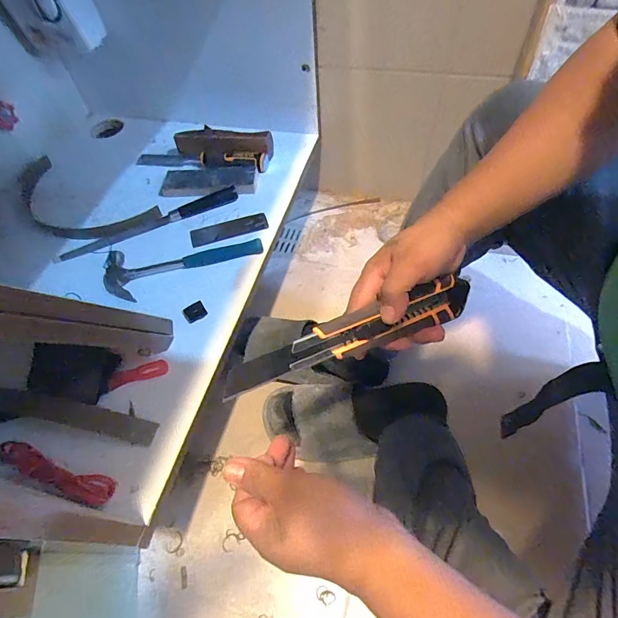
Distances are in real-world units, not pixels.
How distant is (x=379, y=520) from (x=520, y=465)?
44.5 centimetres

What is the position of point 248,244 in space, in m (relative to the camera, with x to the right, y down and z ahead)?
(-0.102, -0.108, 0.636)

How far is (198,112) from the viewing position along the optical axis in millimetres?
1082

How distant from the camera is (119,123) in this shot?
36.14 inches

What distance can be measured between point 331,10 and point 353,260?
1.438 ft

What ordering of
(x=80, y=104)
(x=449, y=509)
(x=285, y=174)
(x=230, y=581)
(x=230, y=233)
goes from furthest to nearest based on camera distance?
(x=80, y=104) → (x=285, y=174) → (x=230, y=233) → (x=230, y=581) → (x=449, y=509)

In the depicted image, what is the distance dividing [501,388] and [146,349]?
58.7 cm

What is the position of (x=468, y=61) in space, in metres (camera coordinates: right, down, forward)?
(0.291, -0.452, 0.691)

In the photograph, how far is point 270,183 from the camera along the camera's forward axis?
2.410 feet

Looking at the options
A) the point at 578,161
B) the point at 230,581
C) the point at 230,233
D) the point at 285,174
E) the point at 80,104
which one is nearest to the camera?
the point at 578,161

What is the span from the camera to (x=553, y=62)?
503 mm

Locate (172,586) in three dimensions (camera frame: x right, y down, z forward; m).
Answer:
(-0.187, 0.381, 0.519)

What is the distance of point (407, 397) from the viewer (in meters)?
0.55

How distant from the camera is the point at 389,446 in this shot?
1.547 ft

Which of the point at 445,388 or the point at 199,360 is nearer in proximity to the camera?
the point at 199,360

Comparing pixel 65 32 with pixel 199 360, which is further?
pixel 65 32

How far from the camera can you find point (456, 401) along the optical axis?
671 mm

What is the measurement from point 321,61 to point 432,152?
293mm

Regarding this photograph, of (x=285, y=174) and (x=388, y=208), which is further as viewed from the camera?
(x=388, y=208)

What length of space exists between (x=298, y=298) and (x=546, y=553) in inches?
21.45

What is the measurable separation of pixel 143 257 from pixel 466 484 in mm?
564

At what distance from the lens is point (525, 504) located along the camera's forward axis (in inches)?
21.42

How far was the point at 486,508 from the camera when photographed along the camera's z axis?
560 millimetres
